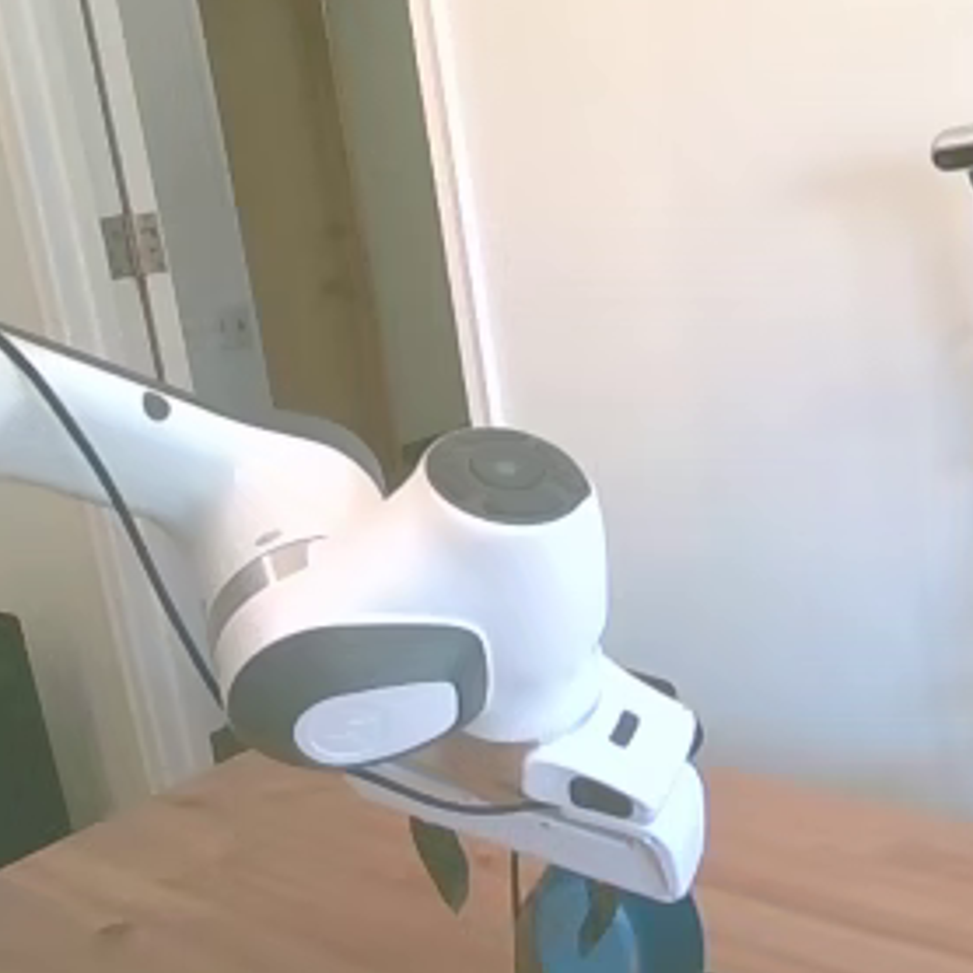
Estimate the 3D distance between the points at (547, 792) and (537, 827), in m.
0.064
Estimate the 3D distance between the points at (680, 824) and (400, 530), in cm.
21.5
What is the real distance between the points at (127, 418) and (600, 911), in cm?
36.4
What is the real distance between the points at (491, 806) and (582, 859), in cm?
5.4
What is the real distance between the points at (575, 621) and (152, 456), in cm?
19.9
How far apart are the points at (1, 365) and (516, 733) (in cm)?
26.8
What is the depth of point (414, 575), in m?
0.565
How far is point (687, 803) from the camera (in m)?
0.679
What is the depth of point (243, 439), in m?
0.631
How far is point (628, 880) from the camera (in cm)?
71.0
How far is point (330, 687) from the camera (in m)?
0.555
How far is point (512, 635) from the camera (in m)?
0.589
